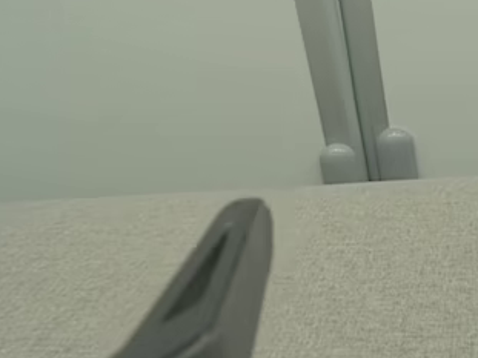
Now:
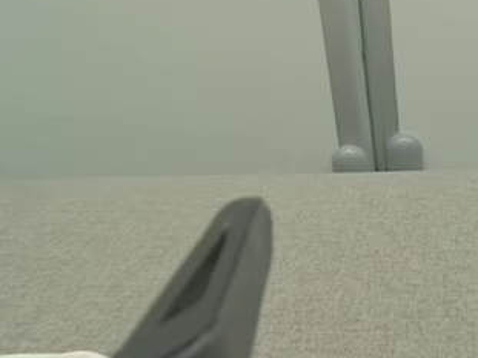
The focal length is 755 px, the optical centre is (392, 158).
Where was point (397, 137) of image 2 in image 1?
[387, 133]
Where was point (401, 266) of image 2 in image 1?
[357, 306]
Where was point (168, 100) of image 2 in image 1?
[144, 105]
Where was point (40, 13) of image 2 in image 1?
[4, 19]
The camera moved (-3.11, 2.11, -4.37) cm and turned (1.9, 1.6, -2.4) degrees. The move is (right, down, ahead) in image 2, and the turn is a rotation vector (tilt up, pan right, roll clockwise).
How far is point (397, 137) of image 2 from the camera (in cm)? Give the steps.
Match in image 1: (387, 133)
Lens distortion: small
Corrected for the turn = (387, 133) rotated by (-1.9, -1.6, 2.4) degrees = (366, 157)
Disparity in x = 366 - 397 = -31 px
Pixels from centre = 366 - 392 = -26 px
Depth = (focal length · move right - pixels from centre · move ahead) / disparity = (755 · (-3.11) - (-26) · (-4.37)) / (-31) = (-2348.05 - 113.62) / (-31) = -2461.67 / (-31) = 79.4 cm
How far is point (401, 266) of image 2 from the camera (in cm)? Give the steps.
Match in image 1: (357, 306)
Lens distortion: small
Corrected for the turn = (357, 306) rotated by (-1.9, -1.6, 2.4) degrees = (329, 330)
Disparity in x = 329 - 401 = -72 px
Pixels from centre = 329 - 392 = -63 px
Depth = (focal length · move right - pixels from centre · move ahead) / disparity = (755 · (-3.11) - (-63) · (-4.37)) / (-72) = (-2348.05 - 275.31) / (-72) = -2623.36 / (-72) = 36.4 cm
